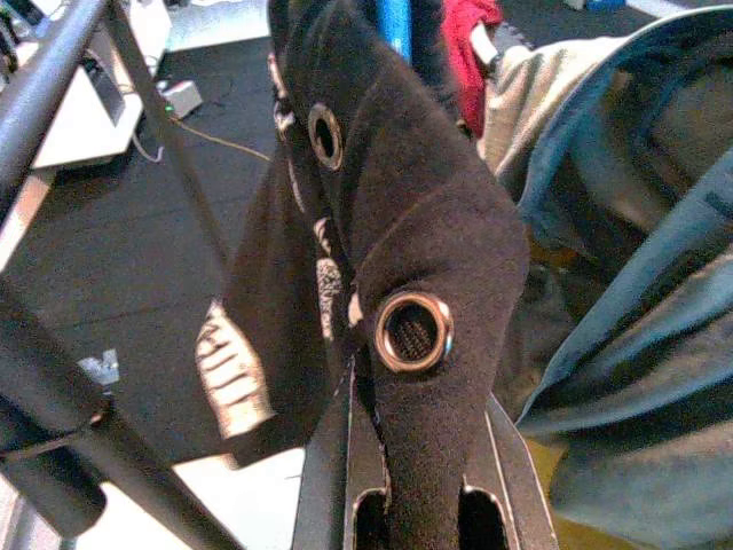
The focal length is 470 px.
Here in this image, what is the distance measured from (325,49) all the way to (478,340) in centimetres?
6.8

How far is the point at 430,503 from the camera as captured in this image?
66 millimetres

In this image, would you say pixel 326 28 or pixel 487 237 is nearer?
pixel 487 237

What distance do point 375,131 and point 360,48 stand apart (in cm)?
1.8

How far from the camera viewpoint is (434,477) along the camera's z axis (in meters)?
0.066

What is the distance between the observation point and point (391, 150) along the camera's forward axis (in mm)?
78

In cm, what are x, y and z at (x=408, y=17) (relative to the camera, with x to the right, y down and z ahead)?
(0.8, -5.0, 9.0)

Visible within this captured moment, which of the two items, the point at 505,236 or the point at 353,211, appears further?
the point at 353,211

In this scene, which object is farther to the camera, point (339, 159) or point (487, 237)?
point (339, 159)

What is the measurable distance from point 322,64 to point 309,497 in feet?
0.272

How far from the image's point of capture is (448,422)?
6.6 centimetres

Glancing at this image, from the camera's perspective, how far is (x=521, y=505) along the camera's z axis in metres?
0.064

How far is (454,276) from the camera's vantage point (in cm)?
6.8

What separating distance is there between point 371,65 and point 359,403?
6.0 centimetres

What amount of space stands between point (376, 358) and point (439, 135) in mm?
36

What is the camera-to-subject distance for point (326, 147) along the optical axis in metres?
0.102

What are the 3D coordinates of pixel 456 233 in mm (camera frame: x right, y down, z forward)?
(13, -6, 68)

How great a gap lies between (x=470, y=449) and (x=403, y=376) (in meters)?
0.014

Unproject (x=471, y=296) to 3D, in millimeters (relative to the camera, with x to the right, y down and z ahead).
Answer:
(15, 4, 67)

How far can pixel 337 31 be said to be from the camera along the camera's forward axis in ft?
0.304

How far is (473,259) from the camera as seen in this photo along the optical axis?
0.222ft
